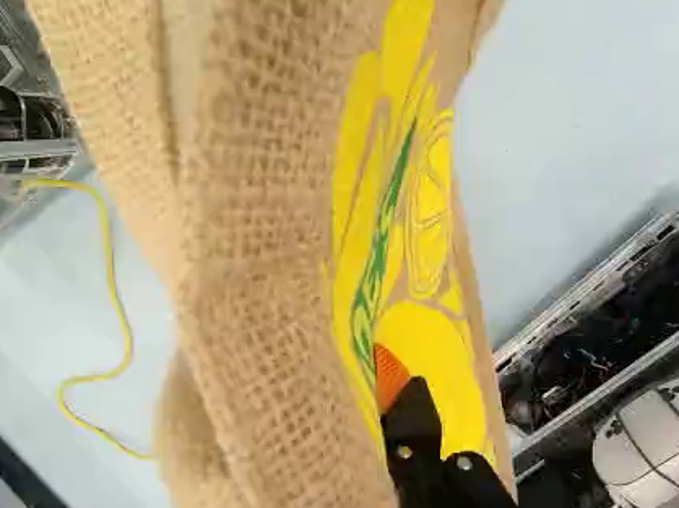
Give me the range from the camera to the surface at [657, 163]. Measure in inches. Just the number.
25.9
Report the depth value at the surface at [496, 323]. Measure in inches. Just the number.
31.2
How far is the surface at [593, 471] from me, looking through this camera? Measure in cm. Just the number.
44.9
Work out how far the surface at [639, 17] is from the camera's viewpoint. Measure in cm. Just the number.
61.0
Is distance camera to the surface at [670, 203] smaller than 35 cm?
No.
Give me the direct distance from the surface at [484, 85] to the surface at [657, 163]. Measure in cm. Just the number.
32.9
